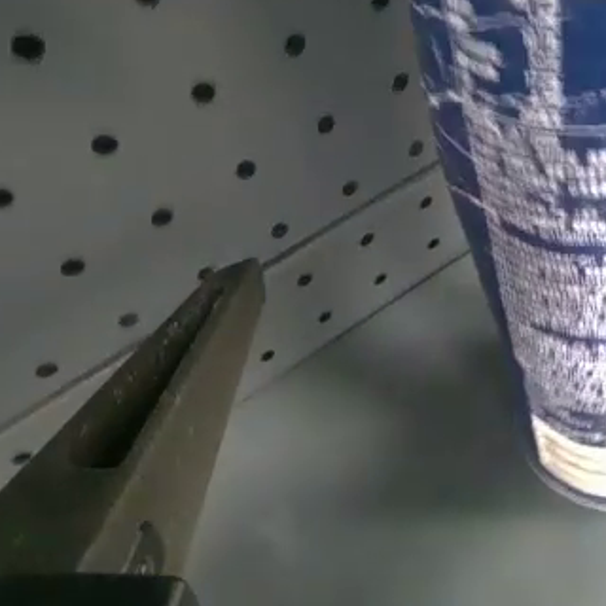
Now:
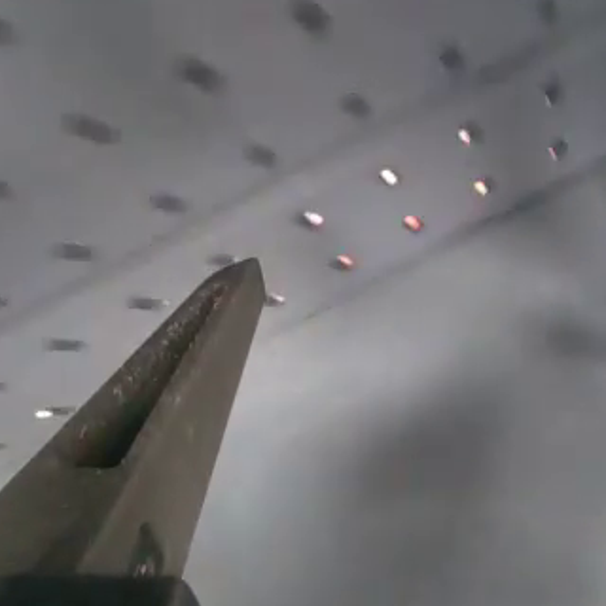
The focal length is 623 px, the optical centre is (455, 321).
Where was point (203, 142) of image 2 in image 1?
[159, 267]
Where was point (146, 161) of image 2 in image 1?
[112, 287]
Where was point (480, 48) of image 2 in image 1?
[371, 176]
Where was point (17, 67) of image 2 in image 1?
[20, 226]
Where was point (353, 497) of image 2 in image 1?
[301, 553]
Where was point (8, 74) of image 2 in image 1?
[12, 232]
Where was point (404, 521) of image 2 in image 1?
[349, 565]
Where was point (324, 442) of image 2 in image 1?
[269, 510]
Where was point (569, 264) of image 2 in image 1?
[454, 331]
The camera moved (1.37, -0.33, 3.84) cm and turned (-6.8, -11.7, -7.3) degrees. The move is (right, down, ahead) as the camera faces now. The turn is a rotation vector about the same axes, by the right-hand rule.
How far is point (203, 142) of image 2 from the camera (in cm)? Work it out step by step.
In image 1: (159, 267)
Lens distortion: small
Corrected for the turn = (159, 267) rotated by (6.8, 11.7, 7.3) degrees = (312, 170)
Parallax in x = 312 - 203 = 109 px
Pixels from centre = 312 - 455 = -143 px
Depth = (focal length * move right - pixels from centre * move ahead) / parallax = (623 * 1.37 - (-143) * 3.84) / 109 = (853.51 - (-549.12)) / 109 = 1402.63 / 109 = 12.9 cm
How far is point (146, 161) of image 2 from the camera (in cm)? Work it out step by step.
In image 1: (112, 287)
Lens distortion: small
Corrected for the turn = (112, 287) rotated by (6.8, 11.7, 7.3) degrees = (270, 185)
Parallax in x = 270 - 146 = 124 px
Pixels from centre = 270 - 455 = -185 px
Depth = (focal length * move right - pixels from centre * move ahead) / parallax = (623 * 1.37 - (-185) * 3.84) / 124 = (853.51 - (-710.4)) / 124 = 1563.91 / 124 = 12.6 cm
